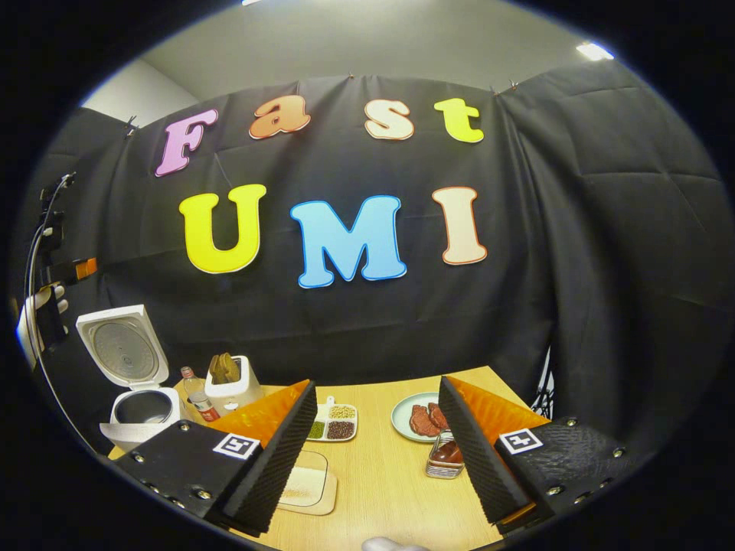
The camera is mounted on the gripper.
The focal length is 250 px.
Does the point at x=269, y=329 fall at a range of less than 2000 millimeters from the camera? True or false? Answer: True.
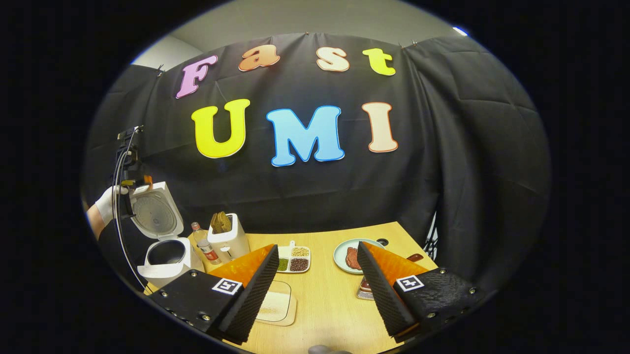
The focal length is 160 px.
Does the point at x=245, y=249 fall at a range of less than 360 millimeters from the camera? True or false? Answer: False.
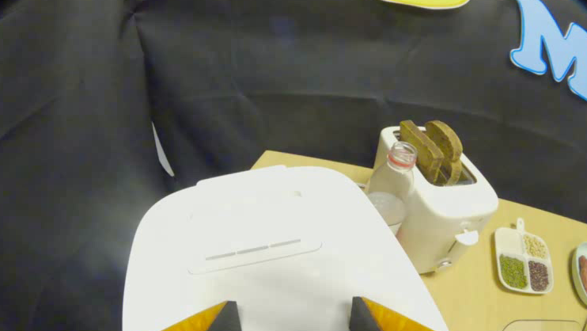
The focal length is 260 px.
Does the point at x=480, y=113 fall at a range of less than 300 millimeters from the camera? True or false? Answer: False.
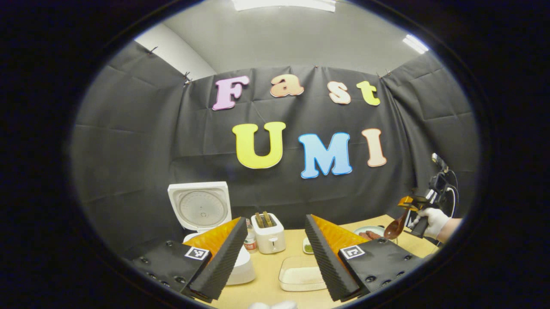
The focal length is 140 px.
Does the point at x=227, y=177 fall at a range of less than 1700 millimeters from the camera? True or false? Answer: True.
